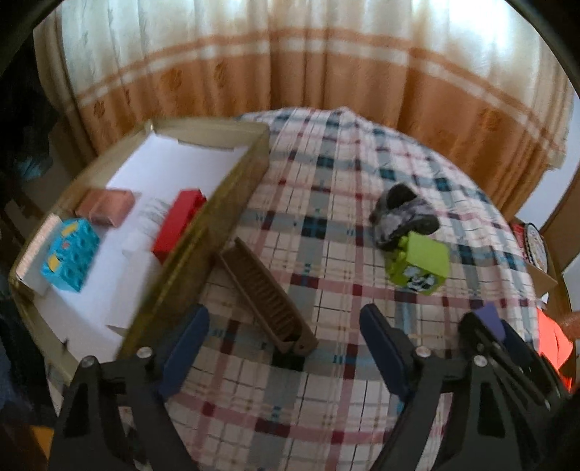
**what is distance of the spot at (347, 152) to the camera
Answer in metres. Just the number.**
0.262

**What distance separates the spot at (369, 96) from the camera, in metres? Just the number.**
0.396

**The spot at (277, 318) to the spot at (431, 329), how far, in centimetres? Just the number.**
11.9

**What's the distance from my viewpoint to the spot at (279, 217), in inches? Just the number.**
7.9

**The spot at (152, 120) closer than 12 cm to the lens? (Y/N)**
N.

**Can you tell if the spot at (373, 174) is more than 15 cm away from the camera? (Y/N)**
Y.

